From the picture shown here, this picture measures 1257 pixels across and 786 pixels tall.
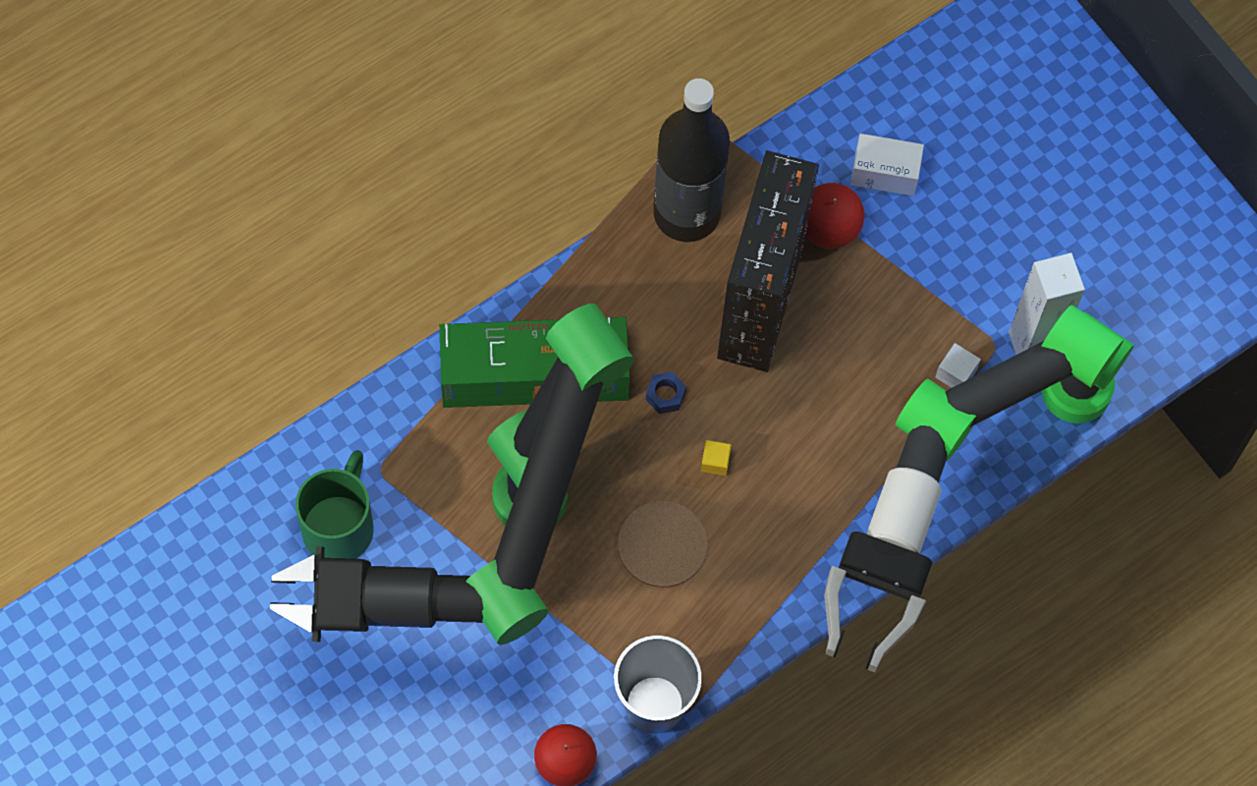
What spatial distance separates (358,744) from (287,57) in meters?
1.276

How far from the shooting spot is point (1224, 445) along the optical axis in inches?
157.31

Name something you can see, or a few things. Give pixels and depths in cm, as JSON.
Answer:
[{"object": "box", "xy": [887, 164], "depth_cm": 349.8}, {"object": "nut", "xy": [665, 381], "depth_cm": 343.3}]

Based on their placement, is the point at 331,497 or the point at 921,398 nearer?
the point at 921,398

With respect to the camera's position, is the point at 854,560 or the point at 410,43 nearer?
the point at 854,560

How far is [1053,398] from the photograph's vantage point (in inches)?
134.57

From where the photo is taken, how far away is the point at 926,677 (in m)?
3.968

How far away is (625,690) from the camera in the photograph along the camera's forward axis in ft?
10.773

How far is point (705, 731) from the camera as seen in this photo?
3.937 meters

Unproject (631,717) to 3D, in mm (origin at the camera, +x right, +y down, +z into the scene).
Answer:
(4, 337, 3260)

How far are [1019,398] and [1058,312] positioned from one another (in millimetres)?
184

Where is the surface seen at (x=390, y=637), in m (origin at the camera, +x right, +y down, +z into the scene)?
(-0.253, 0.259, 3.339)

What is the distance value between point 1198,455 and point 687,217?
3.179 feet

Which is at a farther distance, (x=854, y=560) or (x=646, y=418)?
(x=646, y=418)

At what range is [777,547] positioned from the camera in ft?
11.097

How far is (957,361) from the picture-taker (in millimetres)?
3428

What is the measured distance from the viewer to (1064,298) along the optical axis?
3291 millimetres

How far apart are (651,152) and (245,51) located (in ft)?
1.868
